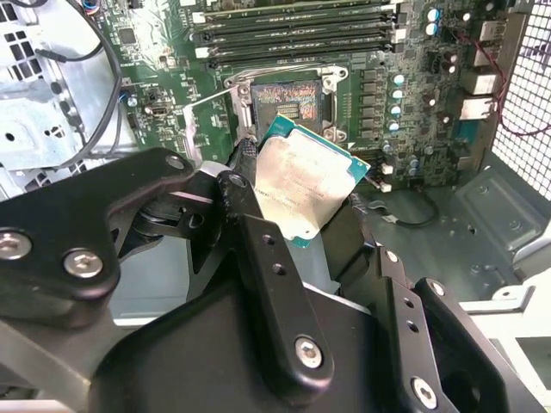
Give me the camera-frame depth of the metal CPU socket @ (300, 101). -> 29.1 centimeters
